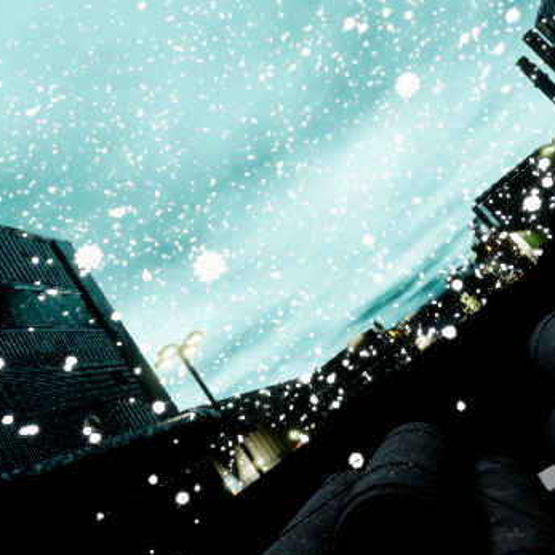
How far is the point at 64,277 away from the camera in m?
19.1

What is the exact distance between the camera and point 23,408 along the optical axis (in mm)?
13192

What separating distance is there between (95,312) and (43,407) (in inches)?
219

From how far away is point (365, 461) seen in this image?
31.2 feet

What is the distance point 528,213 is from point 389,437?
239 feet

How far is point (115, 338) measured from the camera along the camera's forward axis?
18548 millimetres

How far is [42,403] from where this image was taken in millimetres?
13821

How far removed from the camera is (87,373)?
16.2 metres

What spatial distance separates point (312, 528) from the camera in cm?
381

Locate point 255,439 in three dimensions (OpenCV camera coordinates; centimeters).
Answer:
(-164, 1245, 3892)

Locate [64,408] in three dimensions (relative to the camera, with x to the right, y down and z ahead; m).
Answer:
(-5.81, 3.65, 14.34)

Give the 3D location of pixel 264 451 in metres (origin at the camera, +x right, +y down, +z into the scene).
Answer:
(-0.90, 13.33, 38.56)

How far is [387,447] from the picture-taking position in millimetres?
4355

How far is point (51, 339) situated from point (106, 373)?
2.03m

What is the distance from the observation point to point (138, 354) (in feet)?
62.2

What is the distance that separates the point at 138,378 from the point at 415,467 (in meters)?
15.8
